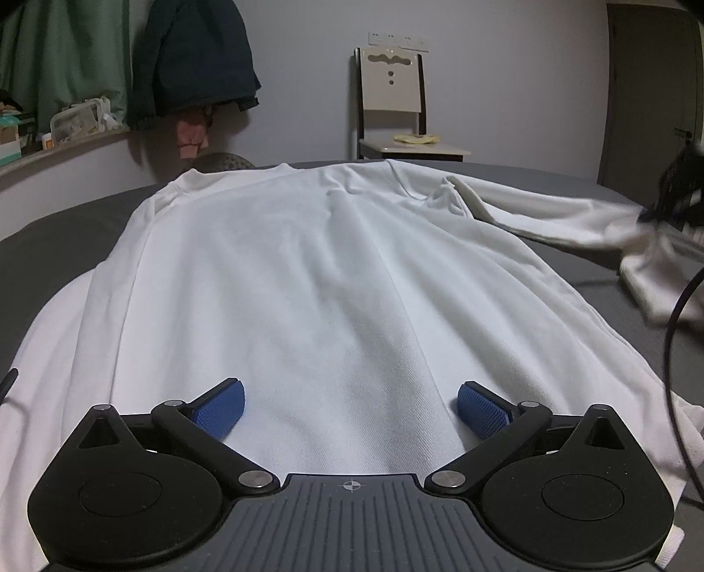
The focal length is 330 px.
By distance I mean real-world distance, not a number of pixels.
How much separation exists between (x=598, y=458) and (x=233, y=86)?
4.697ft

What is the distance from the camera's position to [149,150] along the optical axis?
1190 mm

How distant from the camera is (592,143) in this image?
1.832 metres

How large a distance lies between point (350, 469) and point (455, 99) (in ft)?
6.432

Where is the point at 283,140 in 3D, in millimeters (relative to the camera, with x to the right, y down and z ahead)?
(-370, -848, 1492)

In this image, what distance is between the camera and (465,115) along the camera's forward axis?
1.597 m

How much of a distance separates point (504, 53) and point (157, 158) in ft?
6.575

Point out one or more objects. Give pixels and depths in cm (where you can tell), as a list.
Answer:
- white long-sleeved shirt [308, 273]
- dark jacket [194, 62]: 87.2 cm
- green curtain [62, 57]
- black cable [667, 359]
- chair [396, 97]: 140.8 cm
- cluttered shelf [53, 132]

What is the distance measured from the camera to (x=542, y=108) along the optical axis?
1.635 meters

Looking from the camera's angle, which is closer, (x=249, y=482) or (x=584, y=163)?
(x=249, y=482)

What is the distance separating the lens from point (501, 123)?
1.659 m

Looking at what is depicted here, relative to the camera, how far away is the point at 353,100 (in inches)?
57.18

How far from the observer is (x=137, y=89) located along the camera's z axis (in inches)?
32.56

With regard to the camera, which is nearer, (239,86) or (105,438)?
(105,438)

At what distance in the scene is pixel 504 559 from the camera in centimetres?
4.0

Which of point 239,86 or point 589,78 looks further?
point 589,78

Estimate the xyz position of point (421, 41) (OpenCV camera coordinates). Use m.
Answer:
(0.344, -1.425, 1.321)

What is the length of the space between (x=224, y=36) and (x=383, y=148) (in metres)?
0.805
